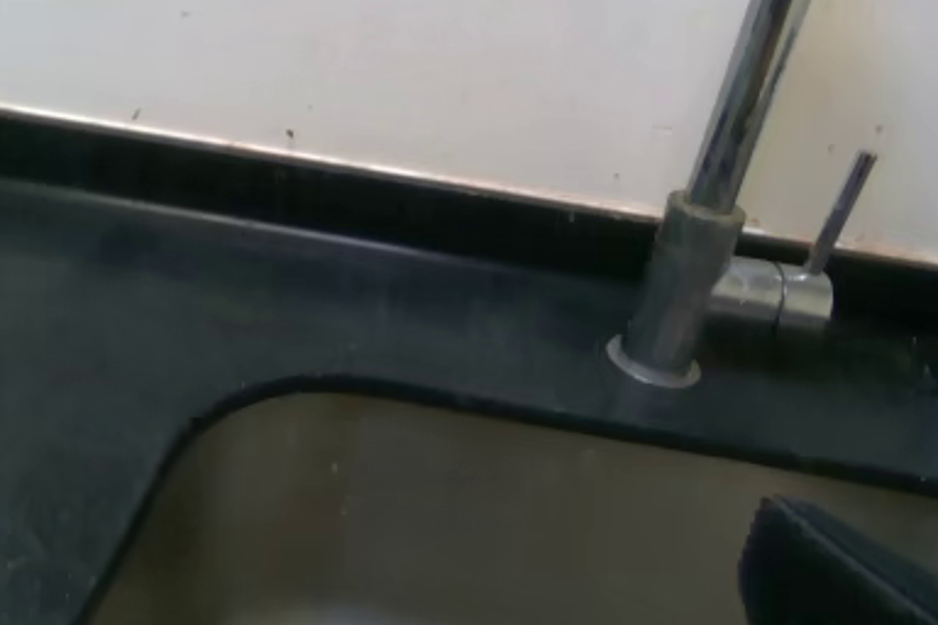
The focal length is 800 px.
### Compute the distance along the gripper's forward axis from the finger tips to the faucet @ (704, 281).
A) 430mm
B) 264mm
B

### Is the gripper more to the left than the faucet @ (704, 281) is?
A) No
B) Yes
B

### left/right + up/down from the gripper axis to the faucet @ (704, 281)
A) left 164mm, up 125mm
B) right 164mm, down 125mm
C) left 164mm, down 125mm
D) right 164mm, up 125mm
B

